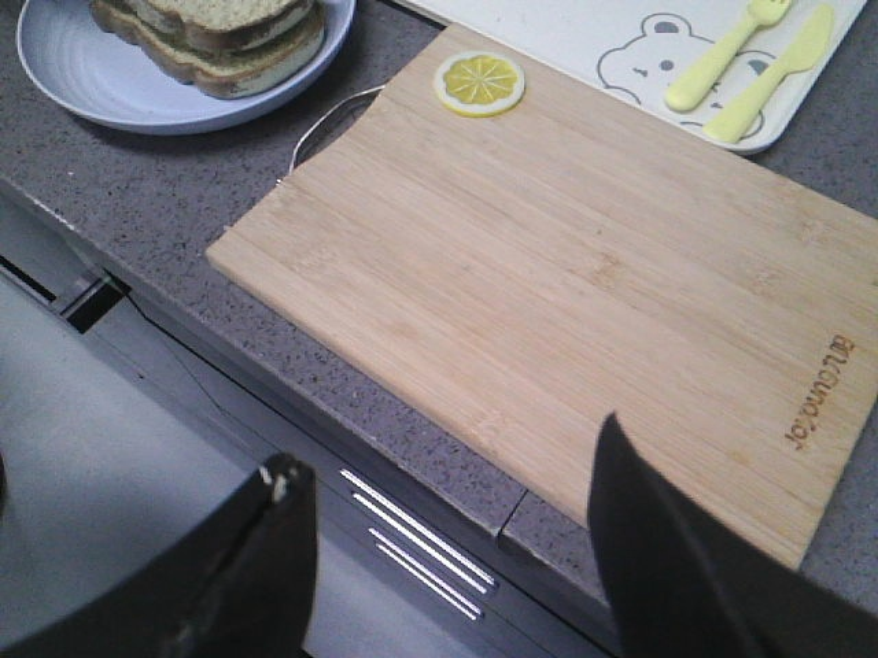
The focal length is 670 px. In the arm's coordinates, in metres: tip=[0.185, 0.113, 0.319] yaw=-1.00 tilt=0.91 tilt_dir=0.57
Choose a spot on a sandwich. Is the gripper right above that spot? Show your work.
Sandwich: pixel (236, 48)
Spot straight below the gripper: (452, 637)
Gap right in the picture ≈ -0.129 m
Gap up in the picture ≈ 0.335 m
Picture right, in the arm's axes = (cos(yaw), sin(yaw)) = (cos(-1.00), sin(-1.00)) = (0.540, -0.841)
Picture up, in the arm's axes = (-sin(yaw), cos(yaw)) = (0.841, 0.540)
Move = gap right × picture right + gap up × picture up = -0.129 × (0.540, -0.841) + 0.335 × (0.841, 0.540) = (0.212, 0.289) m
Target = tip + move = (0.185, 0.113) + (0.212, 0.289) = (0.397, 0.402) m
Distance to move = √(0.212² + 0.289²) = 0.358 m
Lined up (within 0.02 m)? 0.358 ≥ 0.02, so no
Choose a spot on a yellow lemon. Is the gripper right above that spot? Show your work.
Yellow lemon: pixel (476, 82)
Spot straight below the gripper: (452, 637)
Gap right in the picture ≈ 0.022 m
Gap up in the picture ≈ 0.320 m
Picture right, in the arm's axes = (cos(yaw), sin(yaw)) = (cos(-1.00), sin(-1.00)) = (0.540, -0.841)
Picture up, in the arm's axes = (-sin(yaw), cos(yaw)) = (0.841, 0.540)
Move = gap right × picture right + gap up × picture up = 0.022 × (0.540, -0.841) + 0.320 × (0.841, 0.540) = (0.281, 0.154) m
Target = tip + move = (0.185, 0.113) + (0.281, 0.154) = (0.466, 0.267) m
Distance to move = √(0.281² + 0.154²) = 0.320 m
Lined up (within 0.02 m)? 0.320 ≥ 0.02, so no
